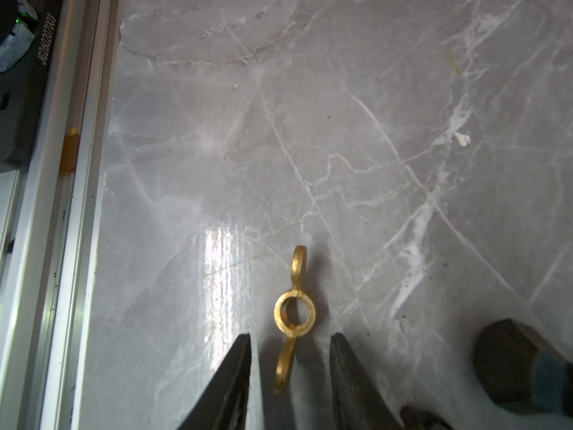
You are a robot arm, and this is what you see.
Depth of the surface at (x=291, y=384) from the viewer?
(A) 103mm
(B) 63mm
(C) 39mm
(A)
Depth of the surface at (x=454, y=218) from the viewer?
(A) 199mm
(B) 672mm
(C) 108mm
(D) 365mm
(C)
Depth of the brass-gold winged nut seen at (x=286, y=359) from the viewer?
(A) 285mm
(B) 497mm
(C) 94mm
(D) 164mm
(C)
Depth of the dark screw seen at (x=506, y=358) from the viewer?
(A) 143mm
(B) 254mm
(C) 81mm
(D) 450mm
(C)
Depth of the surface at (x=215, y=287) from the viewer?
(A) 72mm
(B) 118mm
(B)
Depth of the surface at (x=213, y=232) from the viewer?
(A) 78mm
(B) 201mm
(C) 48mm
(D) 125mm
(D)
